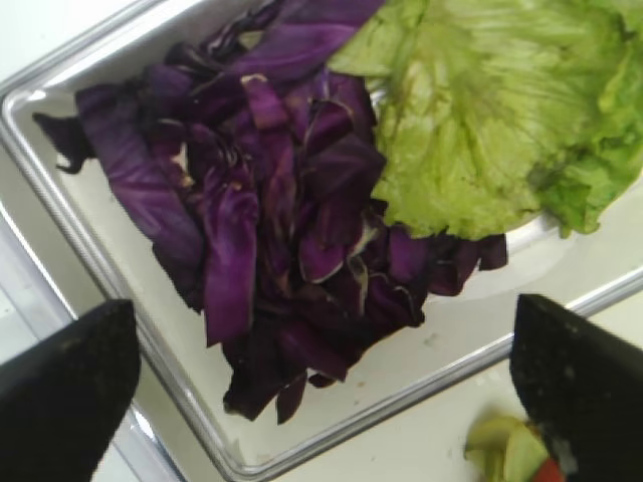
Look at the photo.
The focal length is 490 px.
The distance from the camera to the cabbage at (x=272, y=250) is 16.0 centimeters.
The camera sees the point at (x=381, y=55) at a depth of 15.9 centimeters.
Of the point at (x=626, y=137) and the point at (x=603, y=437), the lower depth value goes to the point at (x=603, y=437).
